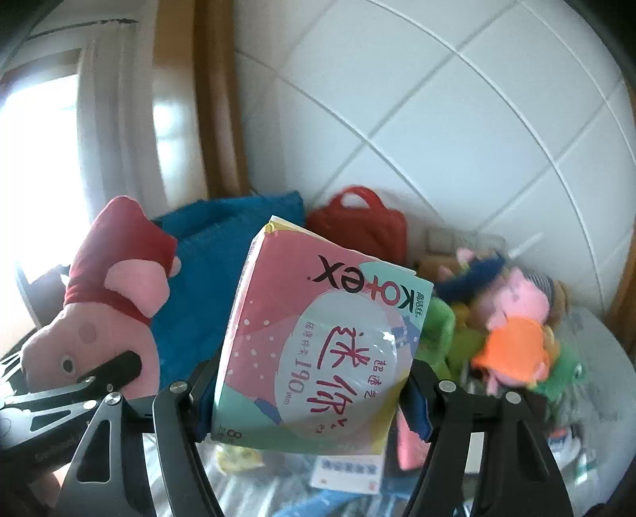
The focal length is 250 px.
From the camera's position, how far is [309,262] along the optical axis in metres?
0.079

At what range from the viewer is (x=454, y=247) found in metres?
0.647

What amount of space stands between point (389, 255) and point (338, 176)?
306mm

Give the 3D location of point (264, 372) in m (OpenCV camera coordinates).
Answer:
(-0.016, 0.032, 0.073)

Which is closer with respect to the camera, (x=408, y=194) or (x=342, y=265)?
(x=342, y=265)

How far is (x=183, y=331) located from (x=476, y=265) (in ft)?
1.675

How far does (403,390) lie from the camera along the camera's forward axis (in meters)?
0.083

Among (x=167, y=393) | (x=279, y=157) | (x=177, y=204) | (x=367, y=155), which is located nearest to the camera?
(x=167, y=393)

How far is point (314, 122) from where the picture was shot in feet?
2.215

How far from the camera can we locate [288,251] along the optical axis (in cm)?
7.8

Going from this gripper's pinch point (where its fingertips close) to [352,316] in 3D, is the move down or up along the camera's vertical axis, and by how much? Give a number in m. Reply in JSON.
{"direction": "up", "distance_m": 0.022}

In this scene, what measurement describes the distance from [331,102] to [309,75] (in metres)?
0.130

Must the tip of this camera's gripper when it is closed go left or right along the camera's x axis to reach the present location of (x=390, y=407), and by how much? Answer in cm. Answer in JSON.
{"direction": "right", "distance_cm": 2.8}

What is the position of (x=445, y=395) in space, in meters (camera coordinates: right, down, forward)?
(0.044, 0.041, 0.065)

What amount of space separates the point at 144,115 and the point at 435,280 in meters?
1.648

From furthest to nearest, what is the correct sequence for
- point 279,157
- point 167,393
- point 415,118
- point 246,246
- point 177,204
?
point 177,204, point 279,157, point 415,118, point 246,246, point 167,393

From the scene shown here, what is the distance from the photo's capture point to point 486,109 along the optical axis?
434mm

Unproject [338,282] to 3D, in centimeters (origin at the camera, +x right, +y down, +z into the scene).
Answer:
(0.8, 0.3, 8.0)

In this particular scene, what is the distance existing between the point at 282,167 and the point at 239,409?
0.835 meters

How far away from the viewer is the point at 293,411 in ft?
0.239

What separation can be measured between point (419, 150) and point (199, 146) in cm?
71.8

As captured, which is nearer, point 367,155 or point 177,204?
point 367,155

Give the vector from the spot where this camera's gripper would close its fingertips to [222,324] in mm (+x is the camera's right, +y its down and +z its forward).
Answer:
(-162, 57, 278)

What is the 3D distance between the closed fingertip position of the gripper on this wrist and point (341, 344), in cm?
5.4

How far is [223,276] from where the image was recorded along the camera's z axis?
1.327 feet

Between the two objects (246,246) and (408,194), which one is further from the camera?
(408,194)

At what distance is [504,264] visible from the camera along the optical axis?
1.143ft
